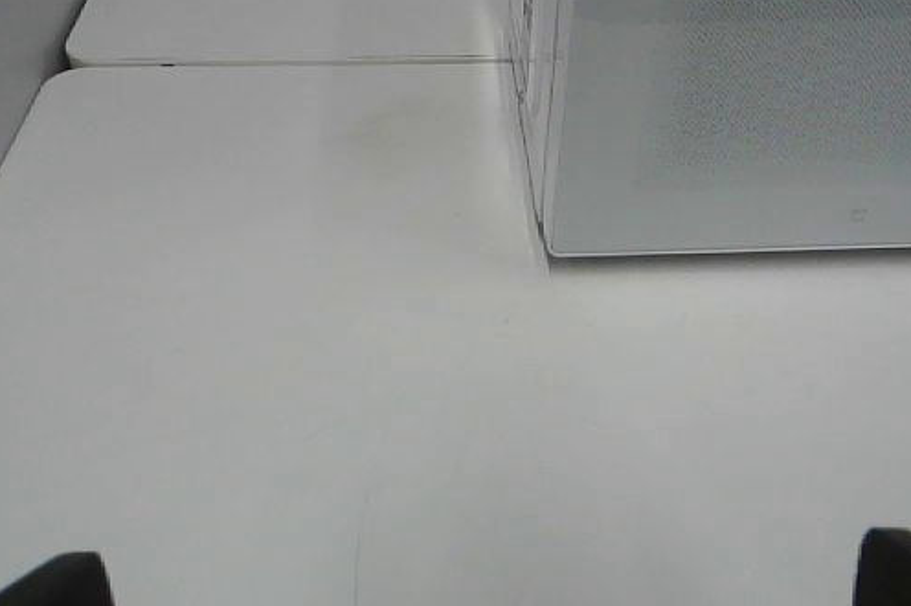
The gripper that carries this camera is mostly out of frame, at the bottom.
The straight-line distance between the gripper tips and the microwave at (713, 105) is 40.0 cm.
